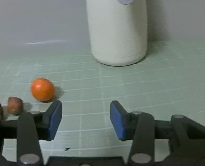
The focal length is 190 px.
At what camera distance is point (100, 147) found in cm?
23.2

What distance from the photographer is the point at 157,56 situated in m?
0.416

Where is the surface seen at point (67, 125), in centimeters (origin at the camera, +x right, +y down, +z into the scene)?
(-5.0, 6.3, 26.8)

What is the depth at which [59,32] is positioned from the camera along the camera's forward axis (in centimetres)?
48.5

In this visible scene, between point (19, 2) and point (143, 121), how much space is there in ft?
1.563

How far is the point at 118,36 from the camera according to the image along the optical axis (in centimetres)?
35.6

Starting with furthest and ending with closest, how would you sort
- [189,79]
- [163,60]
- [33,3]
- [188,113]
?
[33,3] → [163,60] → [189,79] → [188,113]

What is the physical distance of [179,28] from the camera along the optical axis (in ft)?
1.600

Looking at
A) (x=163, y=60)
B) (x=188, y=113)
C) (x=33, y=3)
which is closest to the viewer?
(x=188, y=113)

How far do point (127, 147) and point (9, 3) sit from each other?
45.3cm

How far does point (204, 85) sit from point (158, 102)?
0.103 metres

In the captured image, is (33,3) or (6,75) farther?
(33,3)

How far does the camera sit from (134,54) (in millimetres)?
383

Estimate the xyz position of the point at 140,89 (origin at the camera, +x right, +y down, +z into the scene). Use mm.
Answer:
(66, 12, 326)

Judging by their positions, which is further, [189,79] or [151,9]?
[151,9]

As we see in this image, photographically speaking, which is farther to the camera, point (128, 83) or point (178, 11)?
point (178, 11)

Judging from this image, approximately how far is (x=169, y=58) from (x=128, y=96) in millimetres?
161

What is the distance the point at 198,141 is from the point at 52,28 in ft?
1.563

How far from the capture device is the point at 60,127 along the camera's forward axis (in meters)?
0.265

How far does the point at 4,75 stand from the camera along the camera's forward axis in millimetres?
396

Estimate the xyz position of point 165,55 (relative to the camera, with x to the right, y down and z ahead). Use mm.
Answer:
(146, -61, 419)

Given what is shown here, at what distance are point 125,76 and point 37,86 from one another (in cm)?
16.4

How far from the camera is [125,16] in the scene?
0.333 m
